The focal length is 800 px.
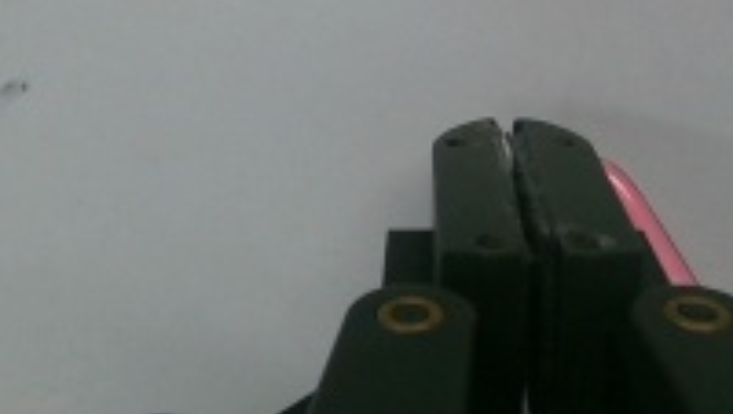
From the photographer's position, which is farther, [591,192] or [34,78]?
[34,78]

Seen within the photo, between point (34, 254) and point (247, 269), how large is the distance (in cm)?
3.3

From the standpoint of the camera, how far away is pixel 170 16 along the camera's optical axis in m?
0.133

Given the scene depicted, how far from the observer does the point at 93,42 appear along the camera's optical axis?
0.441ft

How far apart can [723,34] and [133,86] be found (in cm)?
9.3

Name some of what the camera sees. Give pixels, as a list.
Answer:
- thin pink strip [650,221]

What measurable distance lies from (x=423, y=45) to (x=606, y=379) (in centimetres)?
6.5

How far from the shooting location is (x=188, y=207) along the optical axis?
0.403ft

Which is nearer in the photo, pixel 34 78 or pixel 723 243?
pixel 723 243

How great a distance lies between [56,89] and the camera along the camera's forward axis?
0.437ft

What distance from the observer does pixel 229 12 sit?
0.131 m

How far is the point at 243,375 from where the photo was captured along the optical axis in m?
0.115

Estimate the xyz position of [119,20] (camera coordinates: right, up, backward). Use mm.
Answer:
(-41, 31, -135)

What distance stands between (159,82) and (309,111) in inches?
1.01

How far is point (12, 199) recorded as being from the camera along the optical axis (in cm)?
12.9

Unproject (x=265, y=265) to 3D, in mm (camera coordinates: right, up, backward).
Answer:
(-14, -8, -118)

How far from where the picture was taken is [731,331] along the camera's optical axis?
0.066 m
